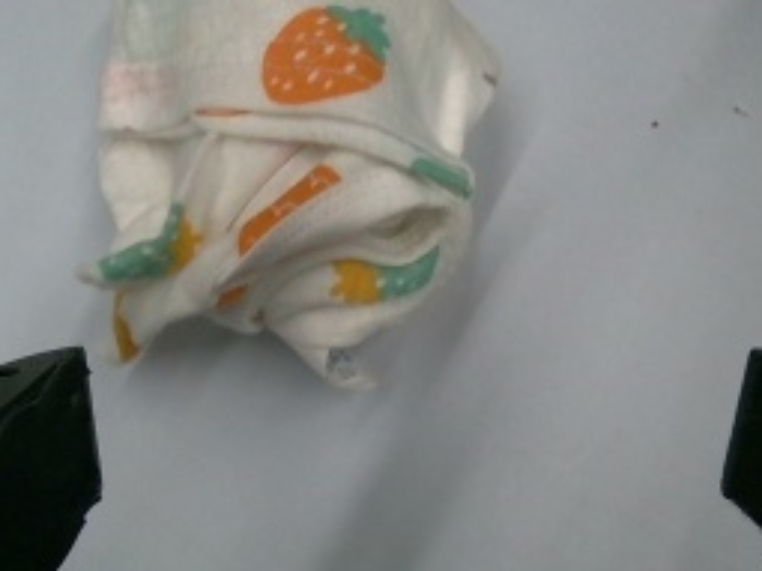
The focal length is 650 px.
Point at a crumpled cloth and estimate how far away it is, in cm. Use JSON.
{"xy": [297, 180], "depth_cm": 12.9}
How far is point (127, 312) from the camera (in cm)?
14.2
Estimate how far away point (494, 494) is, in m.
0.173
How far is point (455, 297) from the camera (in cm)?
18.2
